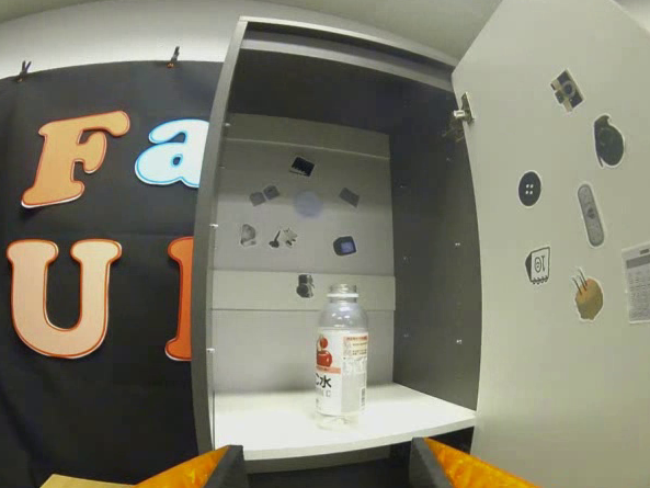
how far away is the surface at (230, 189) from the camera in this shot
Answer:
Around 64.3 cm
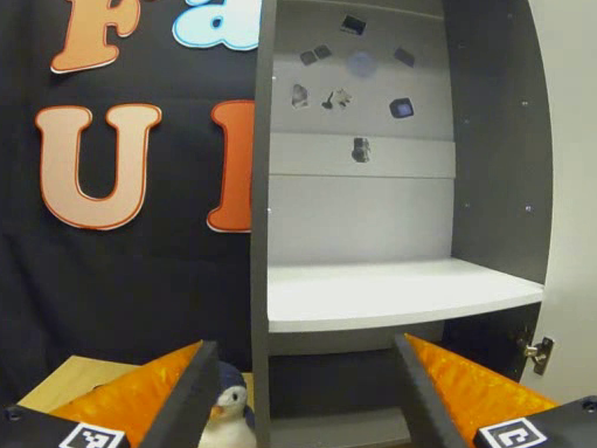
how far away is the small plush penguin at (229, 432) from the camera in this shot
Answer:
Around 44.8 cm
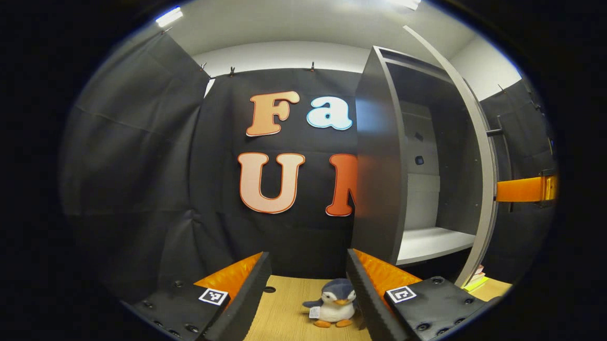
how far away is the grey cabinet at (379, 170) from the camera in this shot
Answer:
Around 38.6 cm
